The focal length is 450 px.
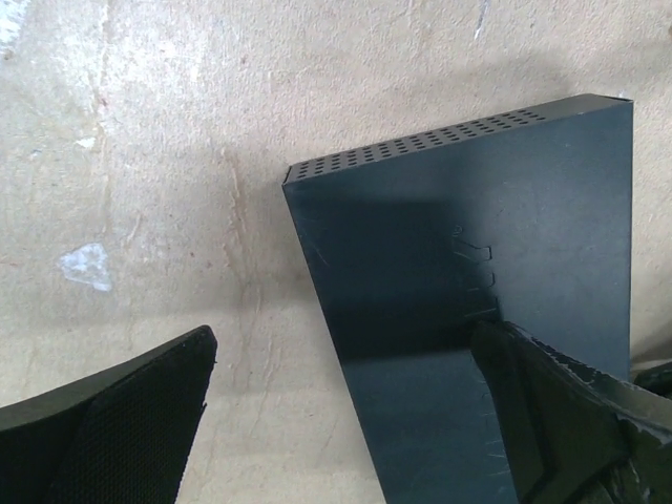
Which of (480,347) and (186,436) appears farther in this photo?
(480,347)

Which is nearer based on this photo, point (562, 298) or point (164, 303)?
point (562, 298)

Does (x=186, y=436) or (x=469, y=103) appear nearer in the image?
(x=186, y=436)

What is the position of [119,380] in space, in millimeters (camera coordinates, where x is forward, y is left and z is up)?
(95, 43, -26)

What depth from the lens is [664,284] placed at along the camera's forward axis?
176 mm

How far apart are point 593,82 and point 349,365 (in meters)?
0.13

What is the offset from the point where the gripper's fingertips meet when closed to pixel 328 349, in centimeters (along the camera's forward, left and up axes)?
(3.0, 1.0, -1.2)

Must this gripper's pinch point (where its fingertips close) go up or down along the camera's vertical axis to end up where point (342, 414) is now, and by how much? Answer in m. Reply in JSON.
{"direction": "down", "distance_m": 0.043}

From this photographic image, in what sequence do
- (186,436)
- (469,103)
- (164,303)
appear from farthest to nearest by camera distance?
(164,303) > (469,103) > (186,436)

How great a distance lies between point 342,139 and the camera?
0.15 m

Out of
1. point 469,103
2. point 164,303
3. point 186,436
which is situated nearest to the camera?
point 186,436

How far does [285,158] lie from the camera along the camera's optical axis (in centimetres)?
14.8

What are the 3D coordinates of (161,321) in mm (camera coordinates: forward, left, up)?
(168, 62, -25)

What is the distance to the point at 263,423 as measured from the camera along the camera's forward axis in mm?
190

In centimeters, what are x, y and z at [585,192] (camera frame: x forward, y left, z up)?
(12.7, -7.4, 1.8)

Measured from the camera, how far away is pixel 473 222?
13.1cm

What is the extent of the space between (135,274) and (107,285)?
0.035 ft

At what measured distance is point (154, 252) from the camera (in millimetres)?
158

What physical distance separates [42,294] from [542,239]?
0.17 metres

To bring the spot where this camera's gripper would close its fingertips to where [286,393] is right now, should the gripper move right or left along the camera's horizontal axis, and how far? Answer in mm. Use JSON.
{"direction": "left", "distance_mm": 27}

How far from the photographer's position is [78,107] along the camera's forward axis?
139 millimetres

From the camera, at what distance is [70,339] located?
0.554ft

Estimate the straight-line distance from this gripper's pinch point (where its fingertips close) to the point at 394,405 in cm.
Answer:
3.4

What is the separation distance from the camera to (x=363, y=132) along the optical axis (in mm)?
146

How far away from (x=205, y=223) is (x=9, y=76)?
2.56 inches

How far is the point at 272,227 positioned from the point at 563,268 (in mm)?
97

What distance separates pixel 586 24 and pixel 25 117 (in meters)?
0.17
